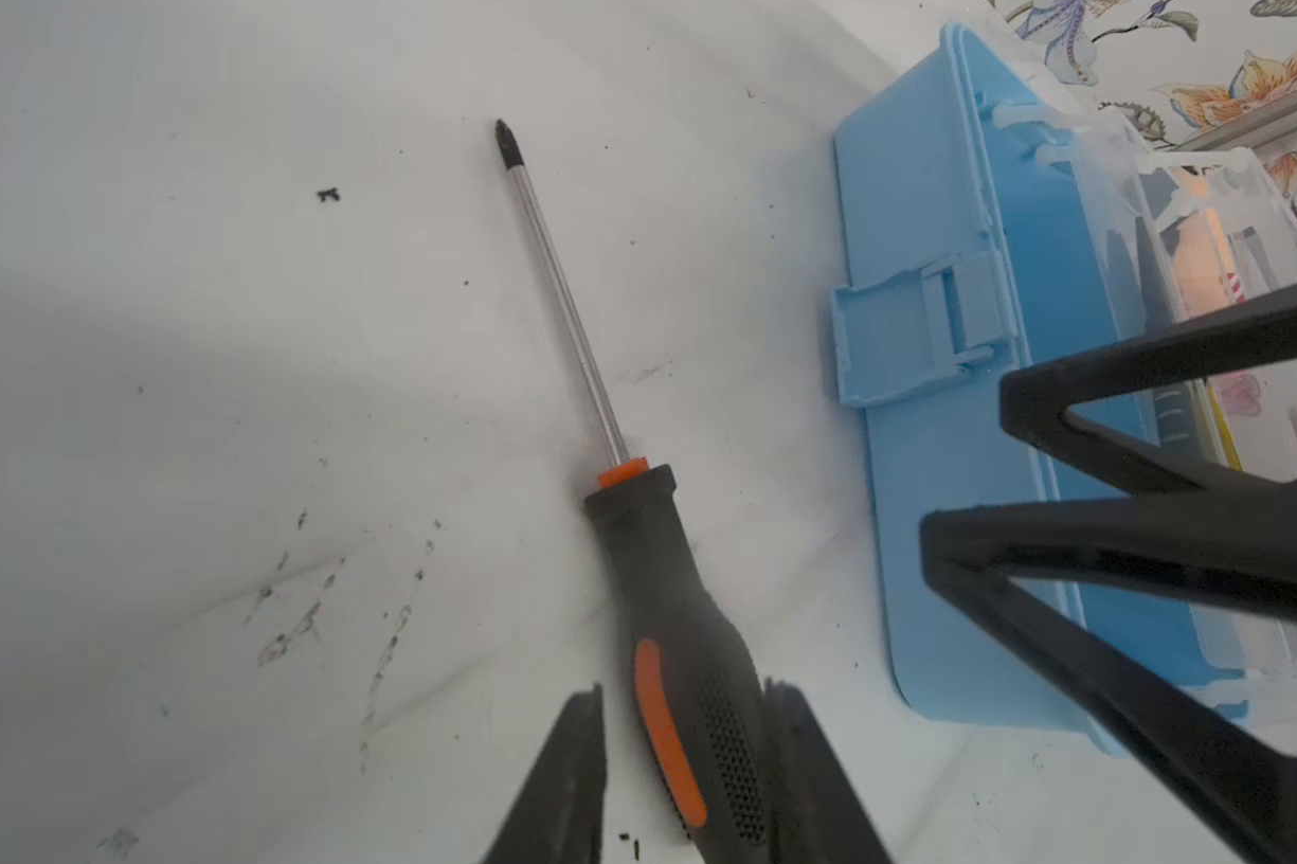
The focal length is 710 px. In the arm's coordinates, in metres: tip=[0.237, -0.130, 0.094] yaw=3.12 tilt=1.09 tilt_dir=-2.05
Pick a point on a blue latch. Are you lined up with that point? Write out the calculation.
Blue latch: pixel (920, 328)
Spot straight below the gripper: (421, 724)
Offset right in the picture: about 0.158 m
Offset up in the picture: about 0.121 m
Picture right, in the arm's axes = (cos(yaw), sin(yaw)) = (cos(3.12), sin(3.12)) = (-1.000, 0.022)
Picture up, in the arm's axes = (-sin(yaw), cos(yaw)) = (-0.022, -1.000)
Move = offset right * picture right + offset up * picture up = 0.158 * (-1.000, 0.022) + 0.121 * (-0.022, -1.000) = (-0.161, -0.118) m
New position = tip + move = (0.237, -0.130) + (-0.161, -0.118) = (0.076, -0.248) m
Distance to move = sqrt((-0.161)^2 + (-0.118)^2) = 0.200 m
Lined up (within 0.02 m)? 0.200 >= 0.02, so no
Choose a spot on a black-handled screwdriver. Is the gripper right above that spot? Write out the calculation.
Black-handled screwdriver: pixel (694, 668)
Spot straight below the gripper: (421, 724)
Offset right in the picture: about 0.053 m
Offset up in the picture: about 0.010 m
Picture right, in the arm's axes = (cos(yaw), sin(yaw)) = (cos(3.12), sin(3.12)) = (-1.000, 0.022)
Picture up, in the arm's axes = (-sin(yaw), cos(yaw)) = (-0.022, -1.000)
Move = offset right * picture right + offset up * picture up = 0.053 * (-1.000, 0.022) + 0.010 * (-0.022, -1.000) = (-0.053, -0.009) m
New position = tip + move = (0.237, -0.130) + (-0.053, -0.009) = (0.184, -0.139) m
Distance to move = sqrt((-0.053)^2 + (-0.009)^2) = 0.054 m
Lined up (within 0.02 m)? 0.054 >= 0.02, so no
